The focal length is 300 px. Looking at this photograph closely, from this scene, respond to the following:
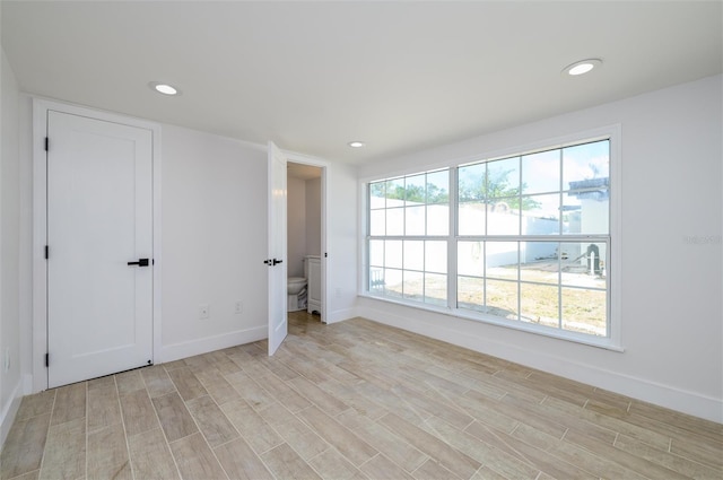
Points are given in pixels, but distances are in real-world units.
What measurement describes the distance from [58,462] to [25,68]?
92.9 inches

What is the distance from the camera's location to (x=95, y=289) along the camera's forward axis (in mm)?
2564

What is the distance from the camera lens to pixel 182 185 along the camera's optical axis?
3021mm

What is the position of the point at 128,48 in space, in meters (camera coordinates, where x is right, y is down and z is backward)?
(-1.31, -1.08, -1.71)

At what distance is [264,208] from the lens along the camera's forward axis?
3.62 meters

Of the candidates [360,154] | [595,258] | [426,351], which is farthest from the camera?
[360,154]

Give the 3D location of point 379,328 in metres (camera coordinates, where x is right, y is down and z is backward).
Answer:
(0.23, 1.16, -4.00)

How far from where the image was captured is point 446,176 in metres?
3.64

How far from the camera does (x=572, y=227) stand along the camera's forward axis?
269cm

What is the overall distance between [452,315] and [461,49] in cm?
262

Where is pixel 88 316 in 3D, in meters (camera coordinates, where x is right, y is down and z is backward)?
(-2.28, 0.64, -2.54)

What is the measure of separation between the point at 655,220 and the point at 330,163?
340cm

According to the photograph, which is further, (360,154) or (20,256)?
(360,154)

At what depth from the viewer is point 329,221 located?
4.25 m

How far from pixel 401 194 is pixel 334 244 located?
1.16 m

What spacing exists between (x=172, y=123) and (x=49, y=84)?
0.85 metres

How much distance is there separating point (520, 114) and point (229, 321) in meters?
3.51

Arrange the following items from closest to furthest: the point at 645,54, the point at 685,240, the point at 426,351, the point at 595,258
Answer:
1. the point at 645,54
2. the point at 685,240
3. the point at 595,258
4. the point at 426,351

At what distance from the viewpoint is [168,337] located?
293 cm

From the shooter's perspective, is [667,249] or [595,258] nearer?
[667,249]

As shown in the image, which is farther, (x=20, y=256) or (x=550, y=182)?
(x=550, y=182)

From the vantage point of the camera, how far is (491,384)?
2.48 meters

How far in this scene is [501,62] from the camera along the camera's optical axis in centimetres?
185
